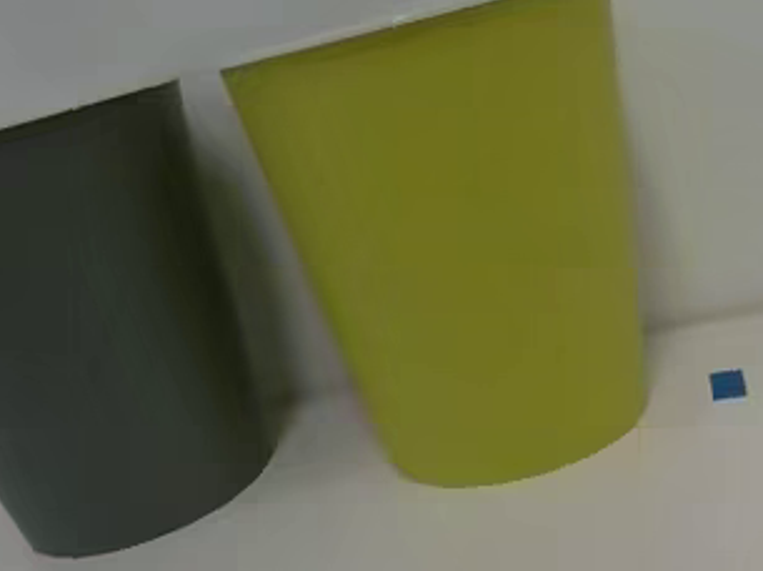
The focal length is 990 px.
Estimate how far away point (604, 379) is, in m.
0.505
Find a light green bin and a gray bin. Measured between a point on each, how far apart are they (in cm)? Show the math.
Light green bin: at (479, 239), depth ≈ 44.4 cm
Gray bin: at (86, 314), depth ≈ 48.5 cm
Difference in the image plane ≈ 19.8 cm
Depth difference = 48.5 − 44.4 = 4.1 cm
Distance = √(difference in the image plane² + depth difference²) = √(19.8² + 4.1²) = 20.2 cm
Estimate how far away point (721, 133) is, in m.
0.590
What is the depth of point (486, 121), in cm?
41.8
